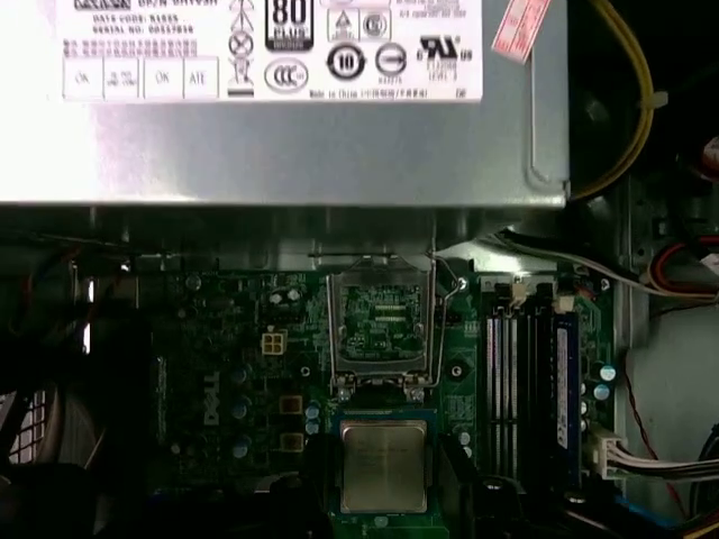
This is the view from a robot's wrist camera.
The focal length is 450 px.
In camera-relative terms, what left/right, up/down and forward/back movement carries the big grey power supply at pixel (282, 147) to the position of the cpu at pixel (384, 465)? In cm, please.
2.3 cm to the right, then 8.9 cm down, then 7.1 cm forward
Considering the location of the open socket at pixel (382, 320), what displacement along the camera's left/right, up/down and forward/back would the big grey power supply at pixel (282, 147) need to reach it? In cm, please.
2.5 cm to the right, then 4.6 cm down, then 14.2 cm forward
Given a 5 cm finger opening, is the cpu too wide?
No
